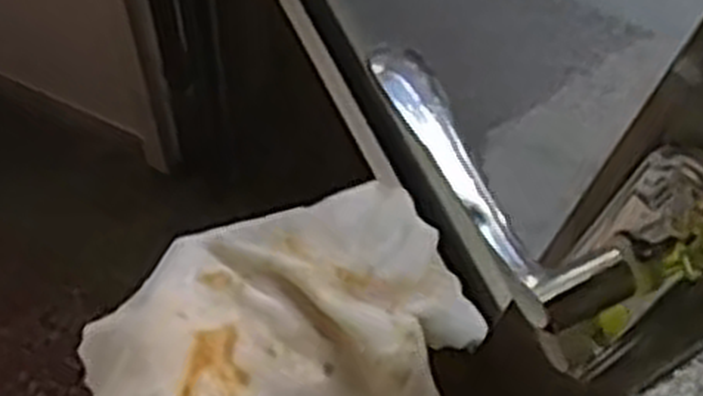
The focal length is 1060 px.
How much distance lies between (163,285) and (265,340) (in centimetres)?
5.6

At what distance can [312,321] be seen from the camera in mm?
517

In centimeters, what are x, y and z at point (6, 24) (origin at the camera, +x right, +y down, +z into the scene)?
(-48.2, -24.3, 145.8)

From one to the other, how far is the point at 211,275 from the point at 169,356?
0.053 m

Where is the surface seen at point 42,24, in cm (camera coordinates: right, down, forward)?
(-43.6, -24.4, 147.1)

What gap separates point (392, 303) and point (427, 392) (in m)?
0.046

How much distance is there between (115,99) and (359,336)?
1081mm

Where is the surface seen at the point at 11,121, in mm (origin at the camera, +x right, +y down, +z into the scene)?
(-490, -109, 1505)

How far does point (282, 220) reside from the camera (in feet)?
1.784

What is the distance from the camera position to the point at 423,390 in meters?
0.519

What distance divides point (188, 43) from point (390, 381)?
27.64 inches

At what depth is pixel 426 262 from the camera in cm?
54.8

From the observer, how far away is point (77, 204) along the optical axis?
57.92 inches

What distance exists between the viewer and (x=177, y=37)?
3.782ft

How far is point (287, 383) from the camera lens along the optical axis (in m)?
0.503

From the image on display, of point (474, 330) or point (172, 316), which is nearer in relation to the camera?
point (172, 316)

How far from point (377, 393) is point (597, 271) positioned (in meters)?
0.226

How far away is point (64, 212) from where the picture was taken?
4.798 ft

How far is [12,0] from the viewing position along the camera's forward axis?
4.725 ft
